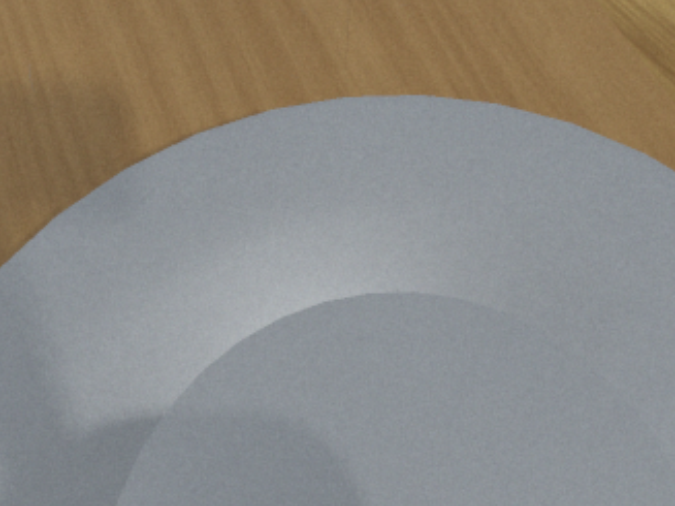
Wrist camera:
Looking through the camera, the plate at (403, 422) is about 213 mm away.
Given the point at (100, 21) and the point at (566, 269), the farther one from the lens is the point at (100, 21).
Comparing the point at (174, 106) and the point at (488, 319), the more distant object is the point at (174, 106).
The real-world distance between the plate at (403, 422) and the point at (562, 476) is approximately 37 mm.
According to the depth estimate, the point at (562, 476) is 206 mm from the camera.
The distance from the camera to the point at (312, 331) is 223 mm.
